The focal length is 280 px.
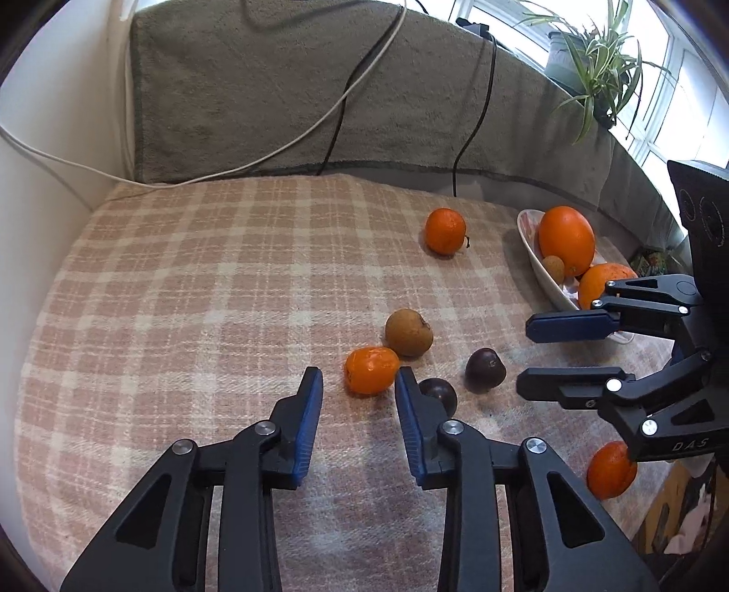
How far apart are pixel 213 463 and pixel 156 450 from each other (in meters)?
0.060

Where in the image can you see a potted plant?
[592, 60]

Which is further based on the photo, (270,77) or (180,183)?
(180,183)

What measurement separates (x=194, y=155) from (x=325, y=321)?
229mm

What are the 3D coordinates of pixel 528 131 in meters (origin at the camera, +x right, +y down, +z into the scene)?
(0.213, -0.215, 0.256)

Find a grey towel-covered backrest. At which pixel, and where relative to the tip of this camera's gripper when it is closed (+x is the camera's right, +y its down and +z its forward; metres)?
(282, 91), offset (-0.070, -0.227, 0.065)

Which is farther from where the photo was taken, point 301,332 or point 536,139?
point 536,139

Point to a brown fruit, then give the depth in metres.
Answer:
(408, 332), 0.146 metres

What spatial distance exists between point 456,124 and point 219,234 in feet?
0.857

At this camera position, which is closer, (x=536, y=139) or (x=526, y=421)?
(x=526, y=421)

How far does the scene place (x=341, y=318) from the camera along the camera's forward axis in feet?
0.528

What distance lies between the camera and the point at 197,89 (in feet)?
0.551

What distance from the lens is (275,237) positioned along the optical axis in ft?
0.628

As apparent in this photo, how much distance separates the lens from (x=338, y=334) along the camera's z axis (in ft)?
0.507

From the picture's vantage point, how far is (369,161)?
0.273 meters

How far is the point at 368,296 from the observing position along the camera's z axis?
0.579ft

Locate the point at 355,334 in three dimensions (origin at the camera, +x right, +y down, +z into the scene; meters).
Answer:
(-0.002, 0.018, 0.157)

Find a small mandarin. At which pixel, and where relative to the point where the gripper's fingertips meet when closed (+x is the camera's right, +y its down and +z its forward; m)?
(370, 375), offset (0.005, -0.001, -0.004)

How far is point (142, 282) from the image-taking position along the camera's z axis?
0.142m

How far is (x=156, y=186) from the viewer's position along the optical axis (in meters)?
0.200

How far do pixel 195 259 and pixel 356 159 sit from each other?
193 mm
